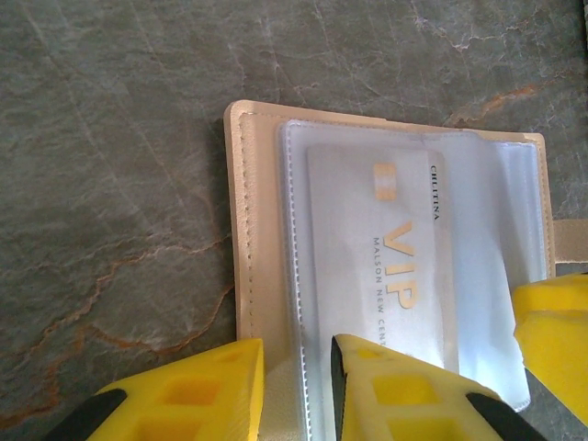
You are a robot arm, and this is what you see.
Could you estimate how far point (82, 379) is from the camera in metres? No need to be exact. I'd estimate 0.08 m.
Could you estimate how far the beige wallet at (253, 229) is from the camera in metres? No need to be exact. I'd estimate 0.09 m.
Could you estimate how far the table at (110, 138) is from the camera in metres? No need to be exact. I'd estimate 0.08 m.
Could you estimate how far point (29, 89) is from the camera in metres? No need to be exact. I'd estimate 0.08 m.
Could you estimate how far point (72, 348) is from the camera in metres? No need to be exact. I'd estimate 0.08 m.
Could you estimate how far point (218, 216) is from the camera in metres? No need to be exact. I'd estimate 0.10 m.
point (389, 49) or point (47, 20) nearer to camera Point (47, 20), by the look of it.
